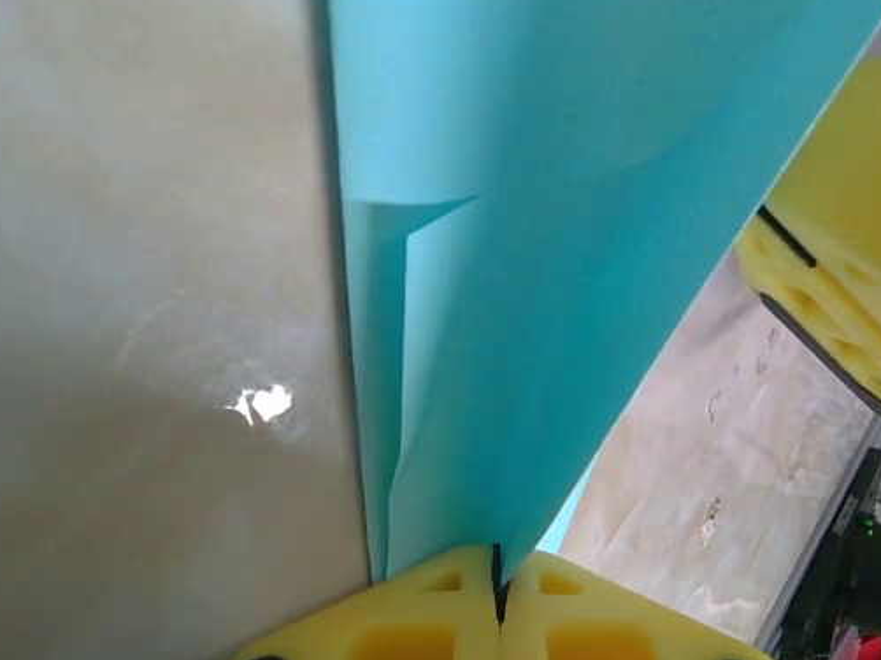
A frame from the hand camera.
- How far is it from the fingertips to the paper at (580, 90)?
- About 6.4 cm.
